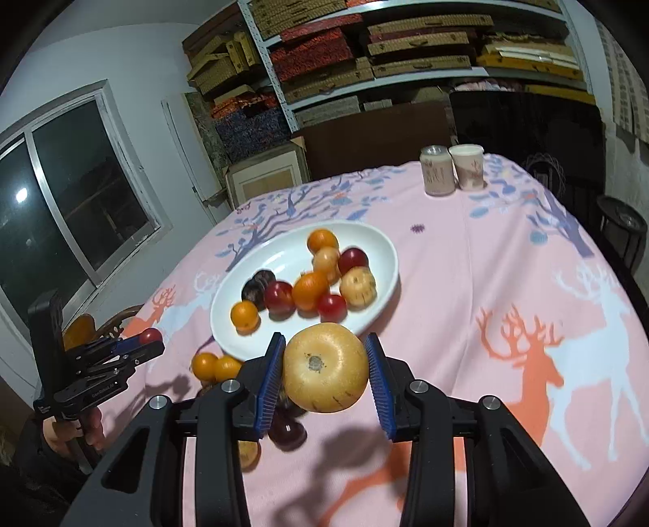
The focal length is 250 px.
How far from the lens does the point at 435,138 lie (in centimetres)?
108.1

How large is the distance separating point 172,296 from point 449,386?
511mm

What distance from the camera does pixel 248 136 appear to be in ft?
4.878

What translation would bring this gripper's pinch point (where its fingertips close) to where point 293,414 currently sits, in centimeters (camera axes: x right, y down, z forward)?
(-3.1, 8.9, 7.2)

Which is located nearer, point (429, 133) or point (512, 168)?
point (512, 168)

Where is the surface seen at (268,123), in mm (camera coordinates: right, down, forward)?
(-378, -1004, 1393)

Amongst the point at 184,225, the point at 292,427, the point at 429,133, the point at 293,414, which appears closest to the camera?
the point at 292,427

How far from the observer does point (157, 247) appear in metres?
1.246

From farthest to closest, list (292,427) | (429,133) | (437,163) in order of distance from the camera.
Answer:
1. (429,133)
2. (437,163)
3. (292,427)

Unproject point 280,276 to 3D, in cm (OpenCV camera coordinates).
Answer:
(-7.0, 0.0, 37.9)

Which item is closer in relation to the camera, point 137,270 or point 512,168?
point 512,168

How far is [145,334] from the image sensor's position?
22.0 cm

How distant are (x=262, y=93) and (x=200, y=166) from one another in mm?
846

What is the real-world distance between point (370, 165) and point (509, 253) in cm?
120.5

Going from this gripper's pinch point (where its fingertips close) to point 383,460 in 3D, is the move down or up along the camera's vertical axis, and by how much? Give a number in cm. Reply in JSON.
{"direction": "down", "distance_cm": 10.1}

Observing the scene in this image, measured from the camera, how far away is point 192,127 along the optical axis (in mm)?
1328

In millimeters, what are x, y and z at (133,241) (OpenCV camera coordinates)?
(-1149, -211, 1152)

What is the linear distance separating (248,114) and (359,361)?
6.108 ft

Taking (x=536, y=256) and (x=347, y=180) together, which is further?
(x=347, y=180)

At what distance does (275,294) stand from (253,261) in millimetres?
134

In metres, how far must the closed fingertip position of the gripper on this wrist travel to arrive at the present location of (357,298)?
0.139

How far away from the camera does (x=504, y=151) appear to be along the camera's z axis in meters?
0.893

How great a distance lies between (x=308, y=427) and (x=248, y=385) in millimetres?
148

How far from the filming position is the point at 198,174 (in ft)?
4.750

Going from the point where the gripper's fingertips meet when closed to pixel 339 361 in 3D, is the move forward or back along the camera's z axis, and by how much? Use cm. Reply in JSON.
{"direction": "back", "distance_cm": 2.9}

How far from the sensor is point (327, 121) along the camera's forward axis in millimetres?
1224

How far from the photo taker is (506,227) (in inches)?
11.55
